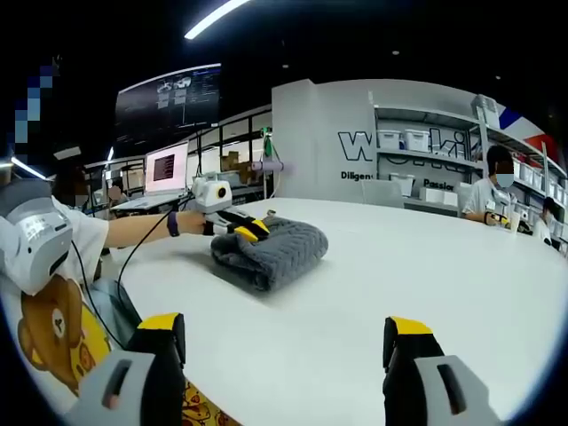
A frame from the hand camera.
Q: Does the spot at pixel <284, 276> lie beyond 20 centimetres of the camera?
A: yes
Q: Does the spot at pixel <432, 265> lie beyond 10 centimetres of the camera?
A: yes
Q: Does the spot at pixel <209, 227> lie beyond 30 centimetres of the camera?
A: yes
Q: Does the spot at pixel <254, 185> lie beyond 380 centimetres of the camera?
A: no
Q: Does the spot at pixel <356, 213> lie beyond 160 centimetres of the camera?
A: no
Q: Does the spot at pixel <314, 242> lie beyond 90 centimetres of the camera?
A: no
